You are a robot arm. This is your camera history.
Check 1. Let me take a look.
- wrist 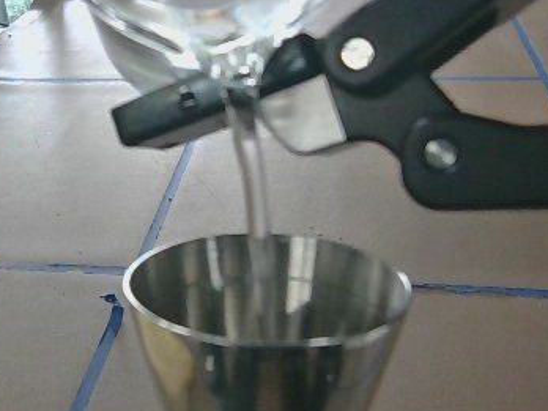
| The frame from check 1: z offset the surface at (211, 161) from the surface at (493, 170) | 65 cm |
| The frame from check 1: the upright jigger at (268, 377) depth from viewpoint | 15 cm |
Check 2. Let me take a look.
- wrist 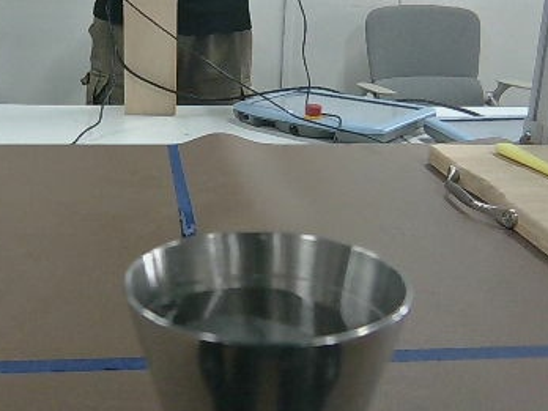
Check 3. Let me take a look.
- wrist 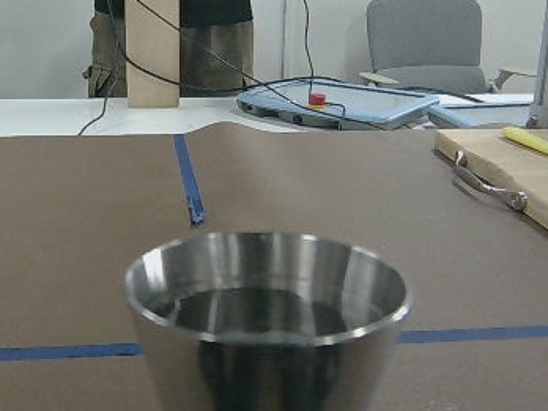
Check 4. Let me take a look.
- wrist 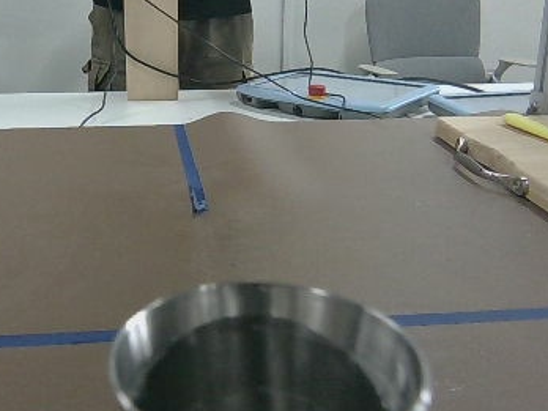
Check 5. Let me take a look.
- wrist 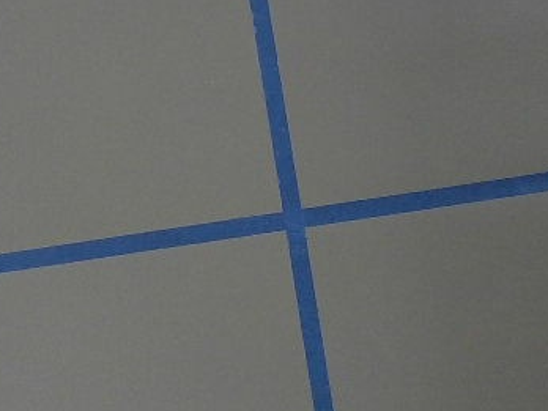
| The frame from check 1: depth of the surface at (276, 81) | 13 cm |
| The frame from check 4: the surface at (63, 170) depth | 57 cm |
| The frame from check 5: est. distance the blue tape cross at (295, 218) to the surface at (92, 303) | 12 cm |
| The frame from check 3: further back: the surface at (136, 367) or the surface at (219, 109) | the surface at (219, 109) |
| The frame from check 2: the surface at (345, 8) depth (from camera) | 264 cm |
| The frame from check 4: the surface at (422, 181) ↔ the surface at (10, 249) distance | 31 cm |
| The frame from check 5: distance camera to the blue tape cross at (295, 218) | 39 cm |
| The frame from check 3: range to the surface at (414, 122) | 122 cm |
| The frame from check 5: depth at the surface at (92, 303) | 39 cm |
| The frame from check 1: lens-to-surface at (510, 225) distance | 65 cm |
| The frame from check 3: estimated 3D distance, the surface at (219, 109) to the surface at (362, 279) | 110 cm |
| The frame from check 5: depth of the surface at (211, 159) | 39 cm |
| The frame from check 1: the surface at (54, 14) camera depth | 122 cm |
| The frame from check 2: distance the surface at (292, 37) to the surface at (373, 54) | 31 cm |
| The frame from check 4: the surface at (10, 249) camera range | 43 cm |
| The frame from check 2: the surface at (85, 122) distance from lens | 124 cm |
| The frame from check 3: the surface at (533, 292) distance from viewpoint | 42 cm |
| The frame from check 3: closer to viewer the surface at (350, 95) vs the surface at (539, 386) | the surface at (539, 386) |
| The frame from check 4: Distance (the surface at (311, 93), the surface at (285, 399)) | 101 cm |
